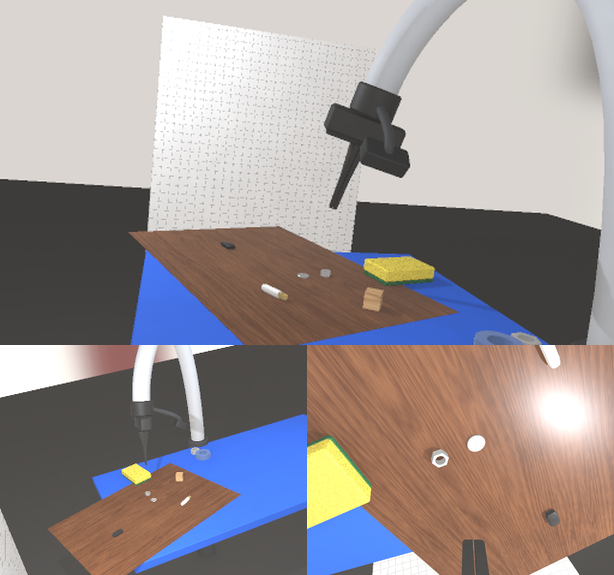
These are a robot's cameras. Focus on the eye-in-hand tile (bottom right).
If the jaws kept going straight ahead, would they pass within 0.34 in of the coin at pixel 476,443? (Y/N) N
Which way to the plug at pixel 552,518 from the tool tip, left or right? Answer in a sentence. Relative to the gripper, the plug at pixel 552,518 is on the right.
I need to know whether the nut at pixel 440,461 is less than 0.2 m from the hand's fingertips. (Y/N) Y
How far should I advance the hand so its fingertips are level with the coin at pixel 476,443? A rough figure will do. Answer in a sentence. Looking down the gripper's axis, the fingertips are behind the coin at pixel 476,443 by 12 cm.
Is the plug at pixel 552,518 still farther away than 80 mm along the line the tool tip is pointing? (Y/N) Y
